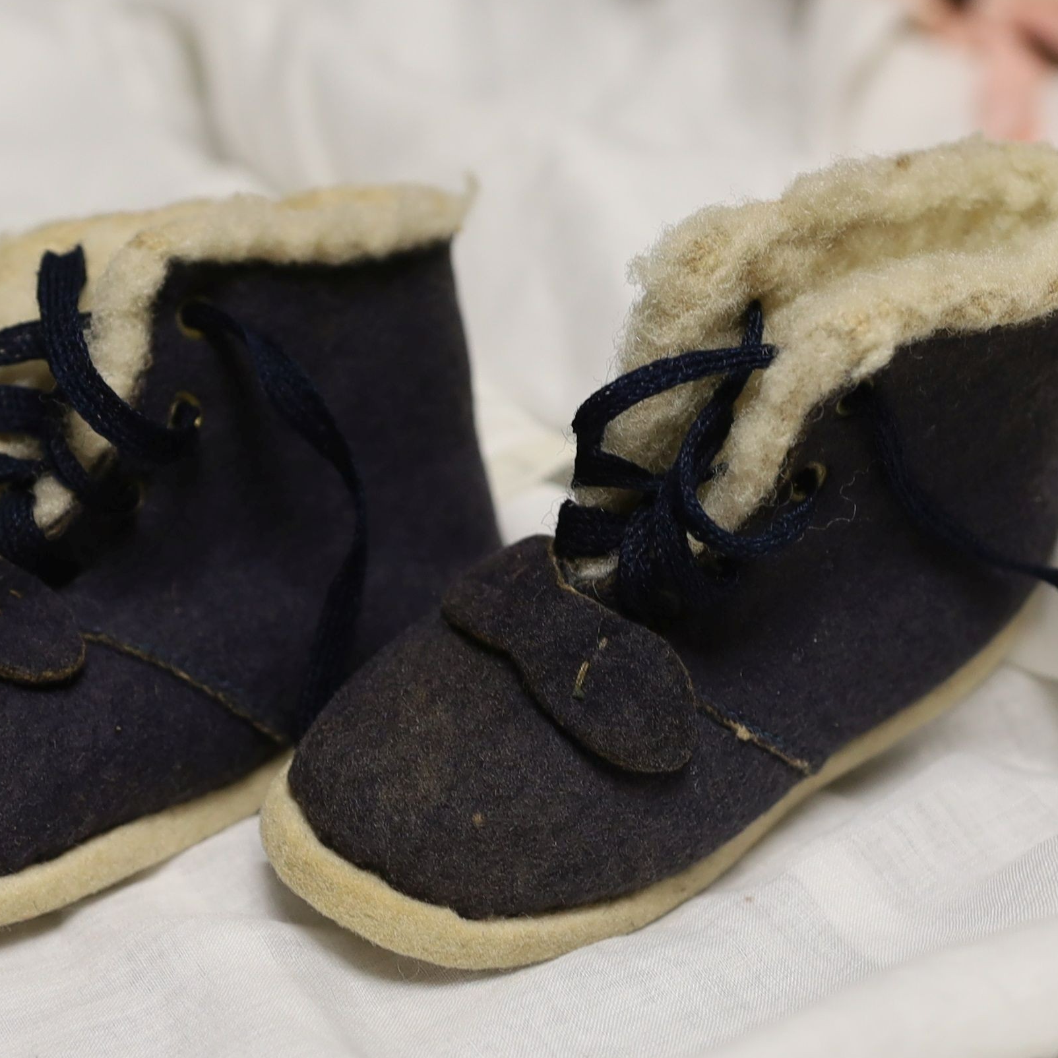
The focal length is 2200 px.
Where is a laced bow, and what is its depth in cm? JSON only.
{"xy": [681, 513], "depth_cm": 25.0}
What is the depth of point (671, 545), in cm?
25.1
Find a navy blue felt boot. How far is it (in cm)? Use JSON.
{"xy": [734, 566], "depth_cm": 25.6}
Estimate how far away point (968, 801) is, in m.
0.275
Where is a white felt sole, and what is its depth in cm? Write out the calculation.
Pixel: (561, 925)
Opposite edges: (333, 920), (1017, 635)
Size in pixels = sqrt((1017 - 333)**2 + (920 - 635)**2) = 741 px
Actual size ~ 8.4 cm
Depth = focal length * actual size / size in pixels = 2200 * 8.4 / 741 = 24.9 cm
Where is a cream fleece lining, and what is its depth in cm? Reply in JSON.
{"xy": [859, 287], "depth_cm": 24.7}
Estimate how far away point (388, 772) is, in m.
0.250
